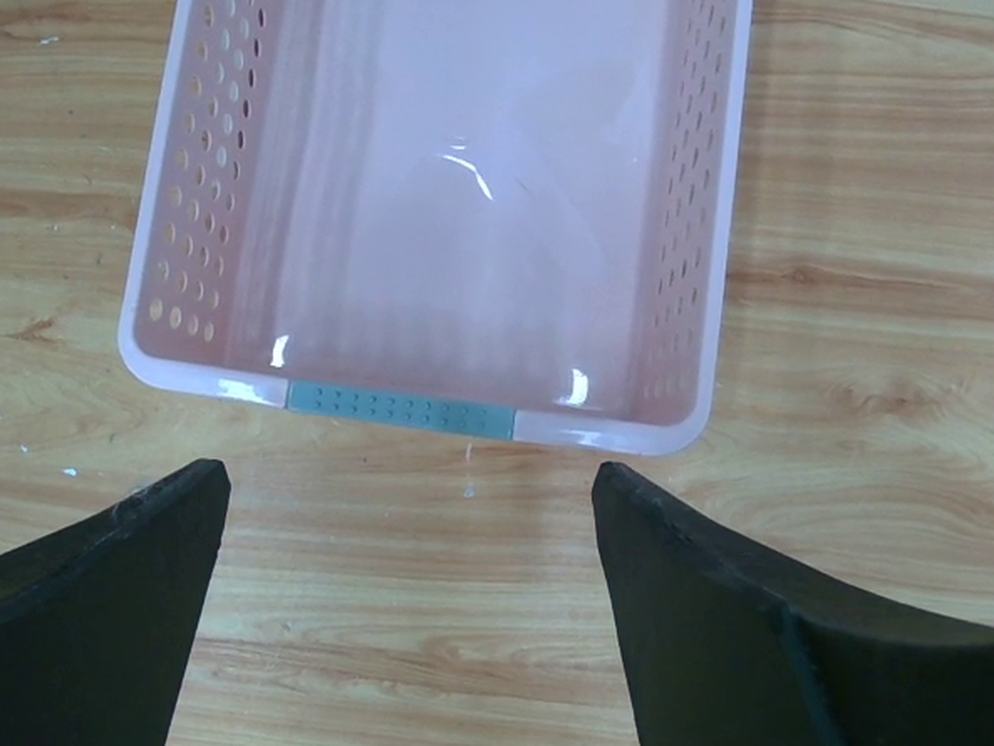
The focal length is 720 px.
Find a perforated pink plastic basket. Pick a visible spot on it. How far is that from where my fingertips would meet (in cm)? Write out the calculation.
Where the fingertips would meet: at (408, 479), depth ≈ 14.9 cm
Perforated pink plastic basket: at (441, 186), depth ≈ 33.9 cm
Ahead = object depth - fingertip depth = 33.9 - 14.9 = 19.0 cm
Right of the fingertips ≈ 0.8 cm
Down from the fingertips ≈ -11.3 cm
Total distance = √(ahead² + right² + down²) = √(19.0² + 0.8² + (-11.3)²) = 22.1 cm
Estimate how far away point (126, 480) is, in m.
0.34
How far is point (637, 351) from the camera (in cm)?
32.6
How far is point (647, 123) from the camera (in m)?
0.34
